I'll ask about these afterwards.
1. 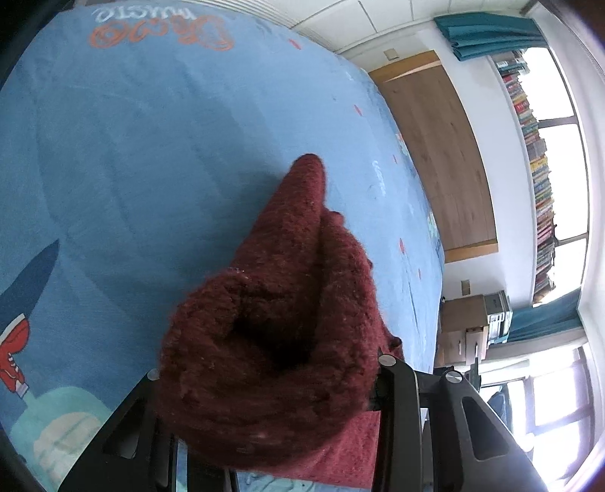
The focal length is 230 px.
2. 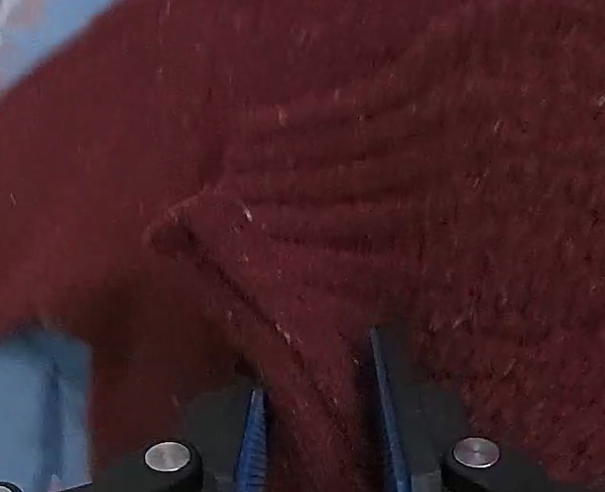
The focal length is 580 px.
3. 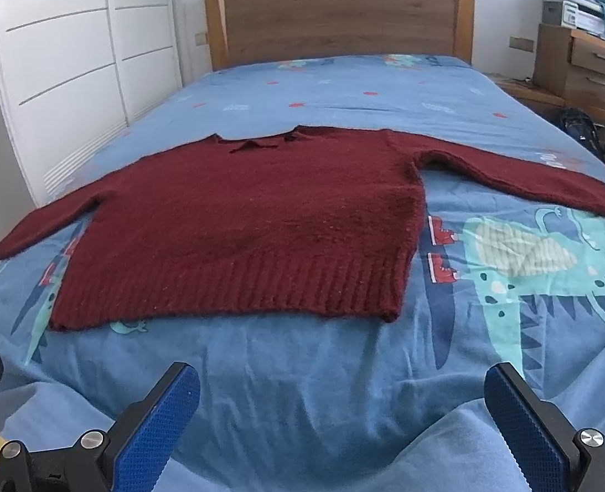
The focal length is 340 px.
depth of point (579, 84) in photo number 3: 1212 mm
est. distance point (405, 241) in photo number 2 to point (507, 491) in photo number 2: 69 mm
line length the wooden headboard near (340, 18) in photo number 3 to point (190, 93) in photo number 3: 973 mm
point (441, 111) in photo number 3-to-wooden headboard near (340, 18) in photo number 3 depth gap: 830 mm
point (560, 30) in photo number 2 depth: 121 mm
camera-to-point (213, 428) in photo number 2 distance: 95 mm
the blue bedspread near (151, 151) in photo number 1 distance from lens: 117 mm
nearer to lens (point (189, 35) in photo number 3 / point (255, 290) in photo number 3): point (255, 290) in photo number 3
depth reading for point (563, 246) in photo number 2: 112 mm
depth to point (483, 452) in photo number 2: 81 mm
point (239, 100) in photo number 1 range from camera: 195 mm
